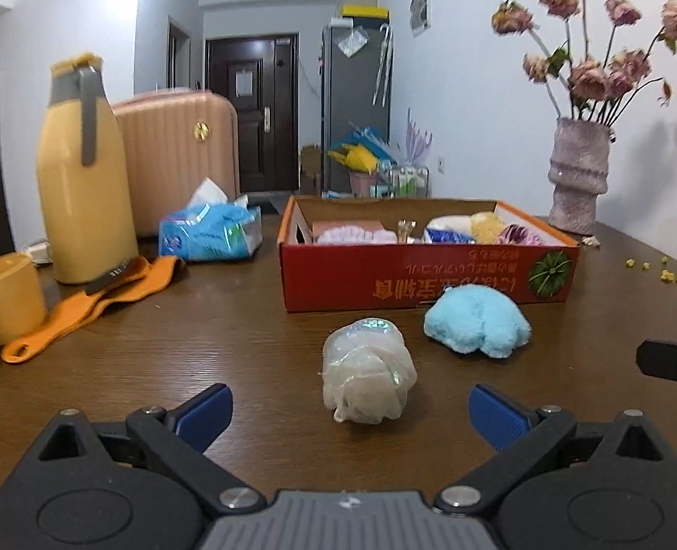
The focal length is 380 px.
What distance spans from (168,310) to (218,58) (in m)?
4.82

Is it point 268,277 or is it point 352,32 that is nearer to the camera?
point 268,277

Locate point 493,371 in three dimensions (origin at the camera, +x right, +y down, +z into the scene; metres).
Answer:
(0.124, 0.077, 0.279)

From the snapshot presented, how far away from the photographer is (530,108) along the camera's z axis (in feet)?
3.67

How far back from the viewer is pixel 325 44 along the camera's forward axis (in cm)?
272.3

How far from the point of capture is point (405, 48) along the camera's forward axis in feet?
7.81

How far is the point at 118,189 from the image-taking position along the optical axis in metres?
0.45

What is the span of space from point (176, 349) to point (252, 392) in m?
0.10

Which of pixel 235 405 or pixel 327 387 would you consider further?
pixel 235 405

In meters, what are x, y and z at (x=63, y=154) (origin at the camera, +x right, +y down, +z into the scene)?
(-0.350, -0.158, 0.371)

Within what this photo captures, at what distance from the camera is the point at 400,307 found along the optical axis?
0.38 metres

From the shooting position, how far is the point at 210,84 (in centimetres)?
418.9

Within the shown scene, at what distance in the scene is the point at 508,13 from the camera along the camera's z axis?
1.440 feet

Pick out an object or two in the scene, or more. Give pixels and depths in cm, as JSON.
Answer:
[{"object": "red cardboard box", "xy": [430, 280], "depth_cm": 36.4}, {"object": "bare counter", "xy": [252, 321], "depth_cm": 35.5}, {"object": "blue plush toy", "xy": [478, 328], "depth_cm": 28.9}]

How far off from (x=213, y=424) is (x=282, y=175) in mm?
4878

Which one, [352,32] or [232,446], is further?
[352,32]

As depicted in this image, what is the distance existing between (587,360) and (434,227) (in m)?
0.28

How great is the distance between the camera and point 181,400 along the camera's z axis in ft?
0.81
